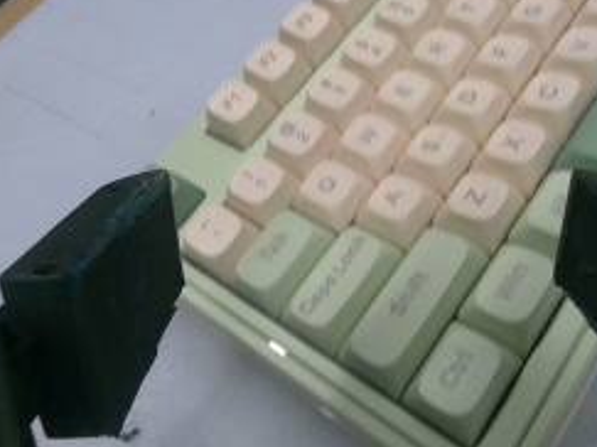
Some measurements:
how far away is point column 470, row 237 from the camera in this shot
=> 12.7 cm
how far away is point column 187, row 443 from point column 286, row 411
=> 3.1 cm
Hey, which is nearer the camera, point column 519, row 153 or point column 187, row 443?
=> point column 519, row 153
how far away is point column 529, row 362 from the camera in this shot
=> 11.1 cm
